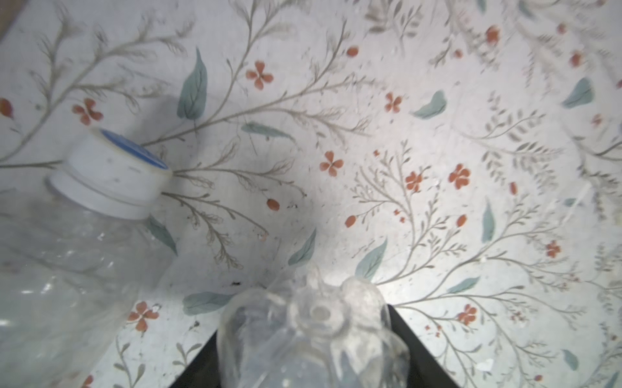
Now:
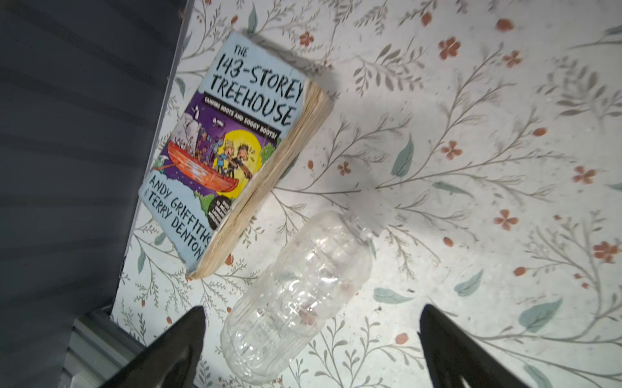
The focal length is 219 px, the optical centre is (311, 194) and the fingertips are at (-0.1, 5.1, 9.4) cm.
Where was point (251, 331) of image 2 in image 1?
out of view
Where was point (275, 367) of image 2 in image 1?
out of view
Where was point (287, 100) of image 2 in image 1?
out of view
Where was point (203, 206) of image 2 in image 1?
out of view
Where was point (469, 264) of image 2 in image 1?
[300, 227]
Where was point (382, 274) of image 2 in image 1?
[191, 274]
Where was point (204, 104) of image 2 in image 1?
out of view
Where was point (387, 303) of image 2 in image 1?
[206, 313]
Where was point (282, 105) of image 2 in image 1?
out of view
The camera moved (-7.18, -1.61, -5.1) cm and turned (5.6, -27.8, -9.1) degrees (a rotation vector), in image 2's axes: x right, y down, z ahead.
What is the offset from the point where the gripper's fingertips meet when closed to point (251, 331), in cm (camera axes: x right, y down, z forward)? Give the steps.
Same point in image 1: out of view, so can't triangulate
Depth ~ 15.7 cm
Right of the camera ~ -4.3 cm
Down from the camera ~ 9.2 cm
Offset = (right, down, depth) - fingertips = (-4.3, 9.2, 15.7) - (-0.1, 5.1, 9.4) = (-4.2, 4.1, 6.3) cm
Between the fingers? no
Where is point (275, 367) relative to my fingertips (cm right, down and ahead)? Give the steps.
Same point in image 1: out of view, so can't triangulate
Depth ~ 15.9 cm
Right of the camera ~ -2.6 cm
Down from the camera ~ 11.8 cm
Offset = (right, down, depth) - fingertips = (-2.6, 11.8, 15.9) - (-0.1, 5.1, 9.4) = (-2.5, 6.7, 6.5) cm
Between the fingers? no
